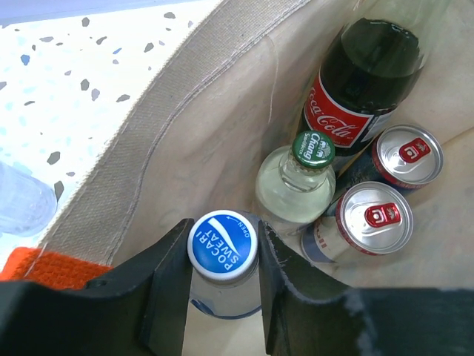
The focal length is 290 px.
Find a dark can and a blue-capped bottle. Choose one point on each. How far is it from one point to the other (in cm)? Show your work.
Dark can: at (404, 159), depth ≈ 21.7 cm
Blue-capped bottle: at (223, 241), depth ≈ 11.7 cm
Difference in the image plane ≈ 13.7 cm
Depth difference = 21.7 - 11.7 = 10.0 cm
Straight-line distance = sqrt(difference in the image plane^2 + depth difference^2) = sqrt(13.7^2 + 10.0^2) = 17.0 cm
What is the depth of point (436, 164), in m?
0.217
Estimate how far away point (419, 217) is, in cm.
24.9
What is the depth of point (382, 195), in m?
0.205
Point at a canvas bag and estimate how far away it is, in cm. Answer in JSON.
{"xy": [185, 155], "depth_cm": 14.0}
